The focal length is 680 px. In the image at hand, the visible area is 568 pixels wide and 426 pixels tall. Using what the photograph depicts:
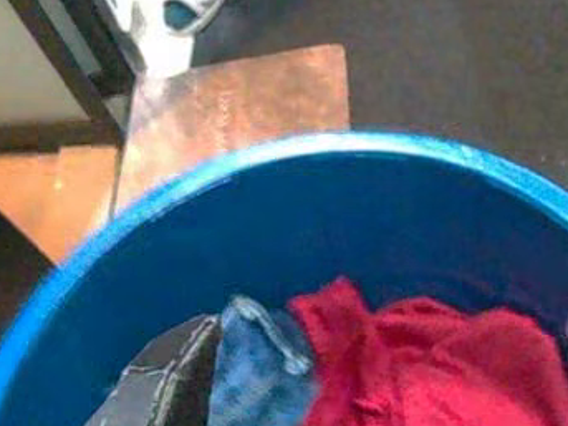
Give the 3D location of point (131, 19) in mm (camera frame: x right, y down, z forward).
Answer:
(-265, -336, 1207)

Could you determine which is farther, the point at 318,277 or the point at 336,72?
the point at 336,72

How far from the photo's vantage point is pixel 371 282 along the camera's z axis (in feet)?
1.306

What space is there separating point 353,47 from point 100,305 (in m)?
0.888

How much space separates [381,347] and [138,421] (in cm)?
32.5

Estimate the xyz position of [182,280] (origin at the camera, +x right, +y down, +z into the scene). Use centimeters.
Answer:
(-5.4, 3.7, 35.9)

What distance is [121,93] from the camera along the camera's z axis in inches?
46.88

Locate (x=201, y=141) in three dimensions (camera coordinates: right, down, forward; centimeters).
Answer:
(-13.1, -11.2, 108.9)

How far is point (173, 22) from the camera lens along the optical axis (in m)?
1.256

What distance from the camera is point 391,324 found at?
1.296 ft

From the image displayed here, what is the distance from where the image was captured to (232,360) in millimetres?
340

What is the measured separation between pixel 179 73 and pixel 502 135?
0.563 m

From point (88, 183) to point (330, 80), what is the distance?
0.423 m

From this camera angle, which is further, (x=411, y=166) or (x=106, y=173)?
(x=106, y=173)

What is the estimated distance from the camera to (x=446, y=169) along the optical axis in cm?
31.5

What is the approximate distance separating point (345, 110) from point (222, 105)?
209 millimetres

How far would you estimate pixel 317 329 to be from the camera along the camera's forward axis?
385mm

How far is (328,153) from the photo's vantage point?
33.3 cm

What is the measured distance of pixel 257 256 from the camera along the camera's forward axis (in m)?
0.373

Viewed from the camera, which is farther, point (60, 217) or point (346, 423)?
point (60, 217)

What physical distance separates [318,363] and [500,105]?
28.47 inches
